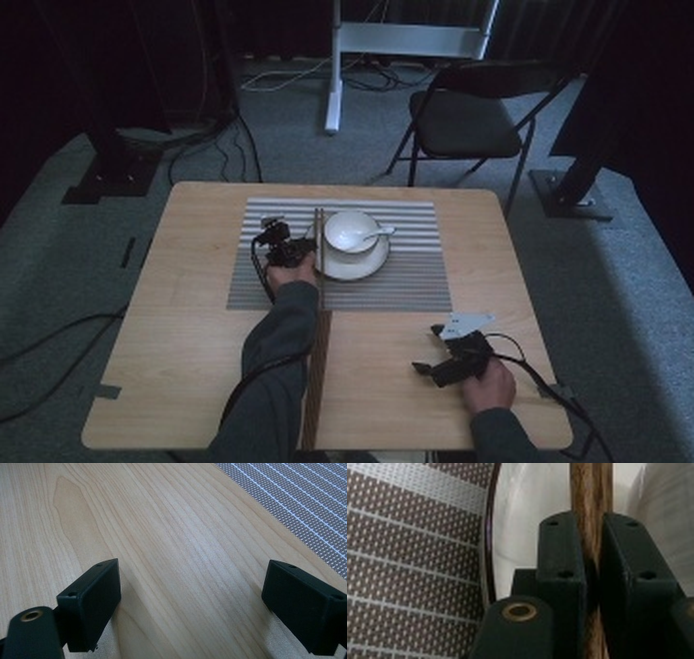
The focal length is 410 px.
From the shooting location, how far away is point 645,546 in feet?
0.304

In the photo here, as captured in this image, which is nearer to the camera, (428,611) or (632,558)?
(632,558)

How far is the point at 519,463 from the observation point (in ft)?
0.458

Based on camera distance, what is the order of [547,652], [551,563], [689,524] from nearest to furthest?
[547,652], [551,563], [689,524]

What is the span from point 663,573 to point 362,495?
0.092 meters

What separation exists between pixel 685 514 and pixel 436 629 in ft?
0.266

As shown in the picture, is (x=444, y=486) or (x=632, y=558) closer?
(x=632, y=558)

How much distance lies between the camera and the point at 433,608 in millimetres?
131

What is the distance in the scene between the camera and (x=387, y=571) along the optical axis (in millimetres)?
125

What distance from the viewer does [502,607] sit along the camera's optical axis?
0.075 m

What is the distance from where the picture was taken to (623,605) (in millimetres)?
79

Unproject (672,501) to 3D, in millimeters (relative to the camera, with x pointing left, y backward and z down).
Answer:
(-43, -113, -17)

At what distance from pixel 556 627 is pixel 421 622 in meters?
0.060

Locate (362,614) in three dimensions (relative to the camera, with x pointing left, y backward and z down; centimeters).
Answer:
(4.4, -11.9, 1.5)

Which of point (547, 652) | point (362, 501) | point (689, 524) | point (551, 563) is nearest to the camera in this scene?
point (547, 652)

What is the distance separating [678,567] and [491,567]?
0.050 m

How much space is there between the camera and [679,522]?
10.9 cm

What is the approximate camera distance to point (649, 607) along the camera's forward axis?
0.077 meters

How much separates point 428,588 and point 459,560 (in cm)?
1.4

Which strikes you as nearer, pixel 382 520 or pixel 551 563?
pixel 551 563

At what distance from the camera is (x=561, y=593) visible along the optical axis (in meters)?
0.079

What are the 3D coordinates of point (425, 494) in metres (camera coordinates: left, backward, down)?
(0.031, -0.138, -0.022)

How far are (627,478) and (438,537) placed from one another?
97 mm
